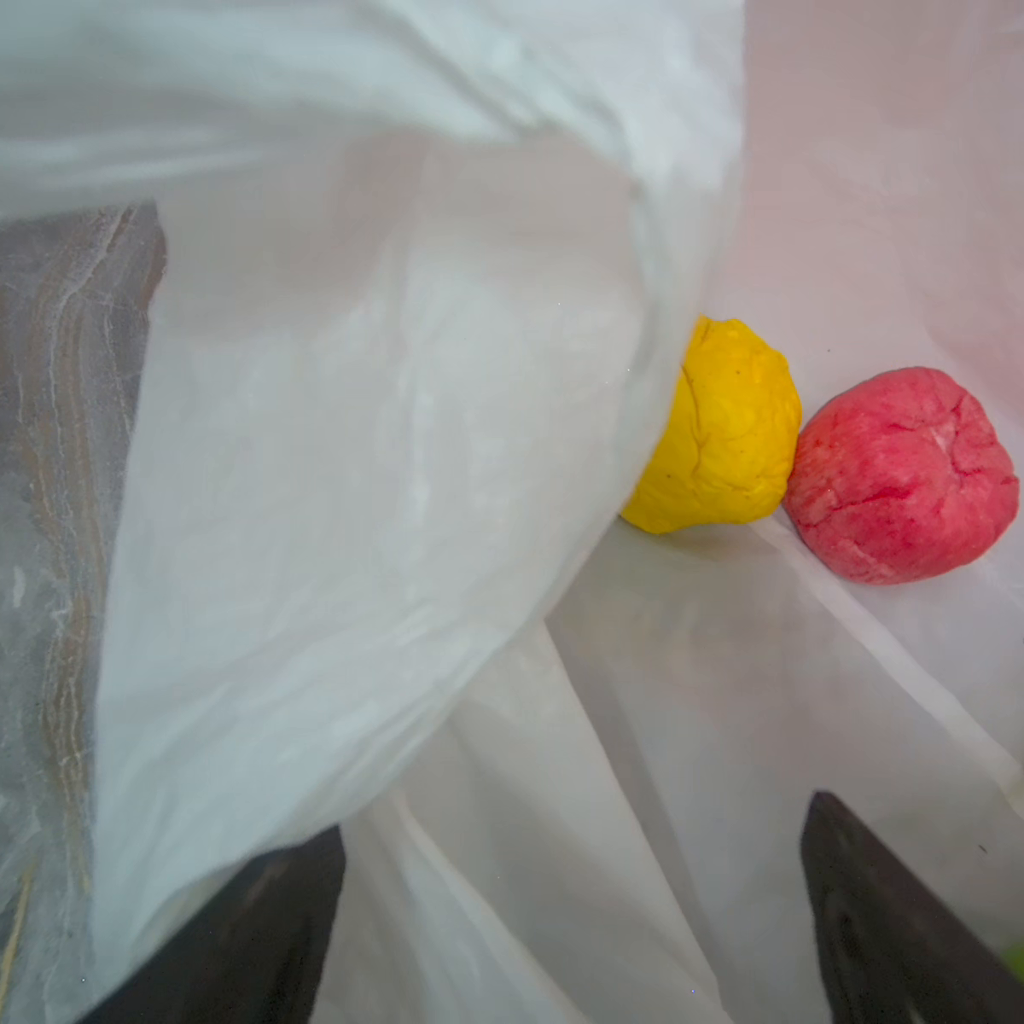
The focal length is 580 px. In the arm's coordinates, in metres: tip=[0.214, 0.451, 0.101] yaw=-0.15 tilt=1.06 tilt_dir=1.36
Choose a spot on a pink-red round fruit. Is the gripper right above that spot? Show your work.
Pink-red round fruit: at (901, 474)
Spot straight below the gripper: (525, 863)
Gap right in the image ≈ 0.114 m
Gap up in the image ≈ 0.099 m
Image right, in the arm's axes = (cos(yaw), sin(yaw)) = (cos(-0.15), sin(-0.15)) = (0.989, -0.149)
Image up, in the arm's axes = (-sin(yaw), cos(yaw)) = (0.149, 0.989)
Move = gap right × image right + gap up × image up = 0.114 × (0.989, -0.149) + 0.099 × (0.149, 0.989) = (0.127, 0.081) m
Goal = tip + move = (0.214, 0.451) + (0.127, 0.081) = (0.341, 0.532) m
Distance to move = √(0.127² + 0.081²) = 0.151 m
Lined up (within 0.02 m)? 0.151 ≥ 0.02, so no
